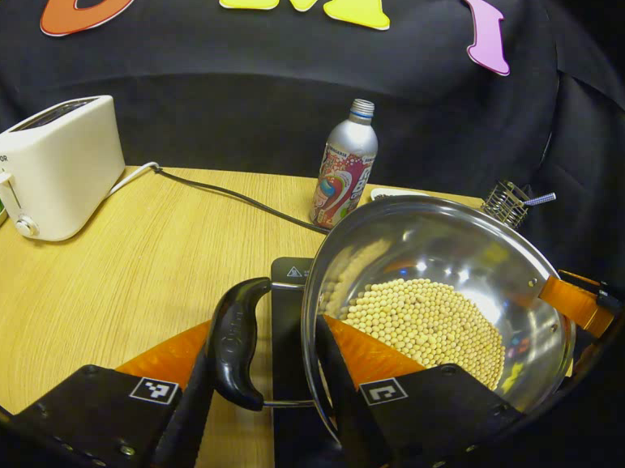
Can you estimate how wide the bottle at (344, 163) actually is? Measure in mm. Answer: 59 mm
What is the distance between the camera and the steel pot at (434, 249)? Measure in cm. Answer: 23.6 cm
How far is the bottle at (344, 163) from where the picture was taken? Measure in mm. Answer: 273 mm
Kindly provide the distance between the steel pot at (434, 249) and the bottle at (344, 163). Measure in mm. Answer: 144 mm
